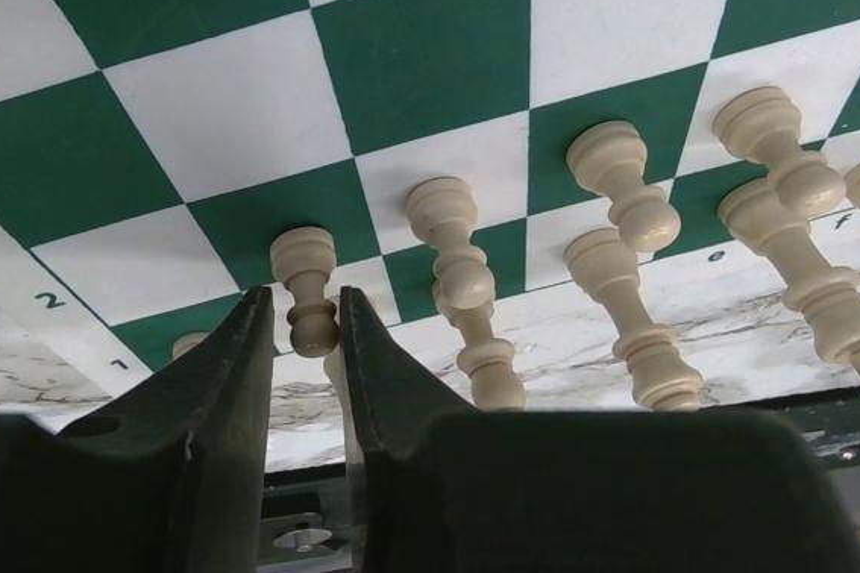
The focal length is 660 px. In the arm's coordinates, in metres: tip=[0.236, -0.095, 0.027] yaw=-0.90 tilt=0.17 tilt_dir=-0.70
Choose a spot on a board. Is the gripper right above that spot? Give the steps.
Board: at (129, 56)
Spot straight below the gripper: (306, 300)
Gap right in the picture ≈ -0.027 m
Gap up in the picture ≈ 0.060 m
Picture right, in the arm's axes = (cos(yaw), sin(yaw)) = (cos(-0.90), sin(-0.90)) = (0.622, -0.783)
Picture up, in the arm's axes = (-sin(yaw), cos(yaw)) = (0.783, 0.622)
Move = gap right · picture right + gap up · picture up = -0.027 · (0.622, -0.783) + 0.060 · (0.783, 0.622) = (0.030, 0.058) m
Target = tip + move = (0.236, -0.095) + (0.030, 0.058) = (0.266, -0.037) m
Distance to move = √(0.030² + 0.058²) = 0.065 m
Lined up (within 0.02 m)? 0.065 ≥ 0.02, so no
